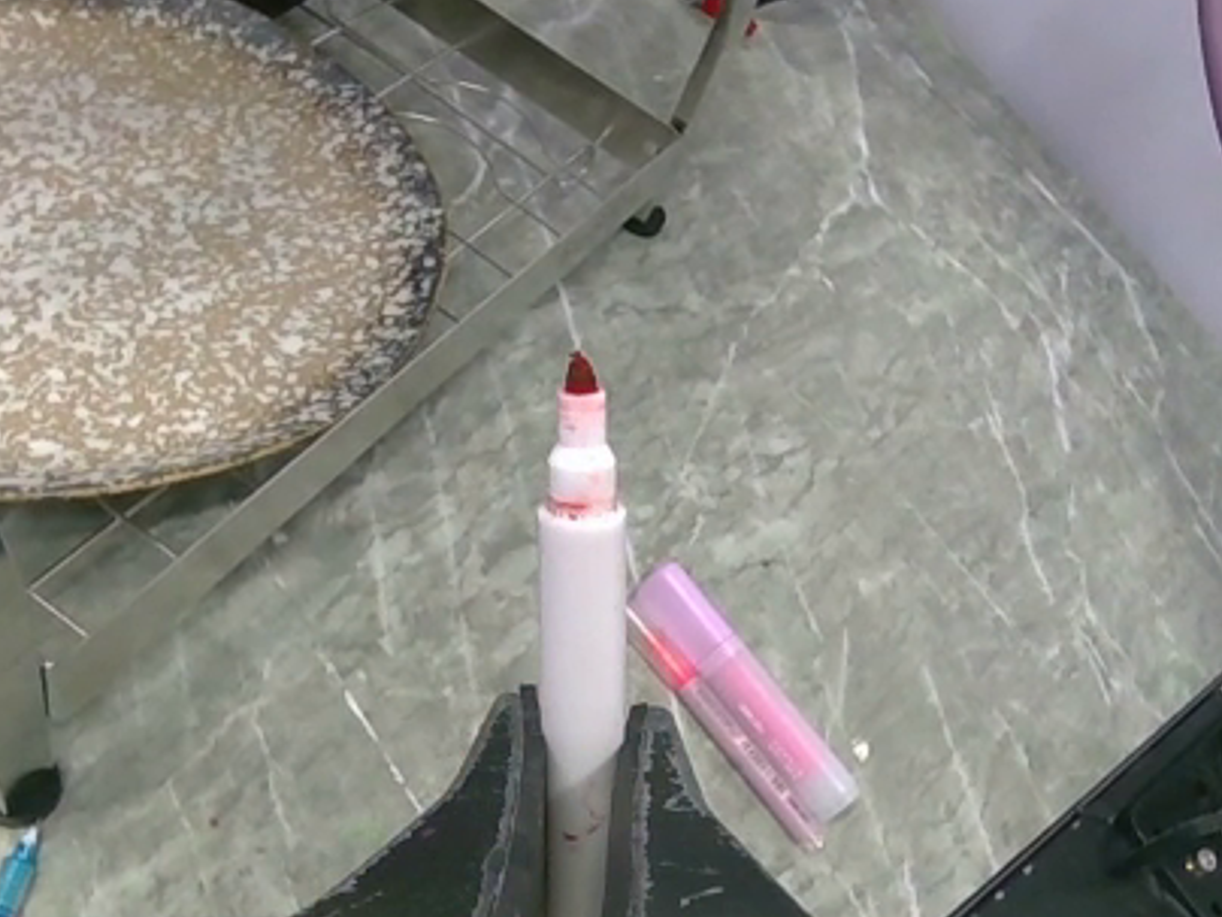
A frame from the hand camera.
To line the pink pen near (685,634) up vertically with the blue pen near (10,885) in the picture, must the pink pen near (685,634) slide to the right? Answer in JSON.
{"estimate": "no"}
Pulled directly away from the camera, would the blue pen near (10,885) lead the way ahead of the white pen near (582,522)? Answer in JSON.
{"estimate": "yes"}
Someone meant to say 'the left one' of the blue pen near (10,885) and the white pen near (582,522), as the camera sees them, but said 'the right one' by mistake. Which did they intend, the white pen near (582,522) or the blue pen near (10,885)? Answer in JSON.
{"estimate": "the blue pen"}
Were the two exactly the same model, which would appear bigger in this gripper's view, the pink pen near (685,634) or the white pen near (582,522)? Answer in JSON.
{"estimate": "the white pen"}
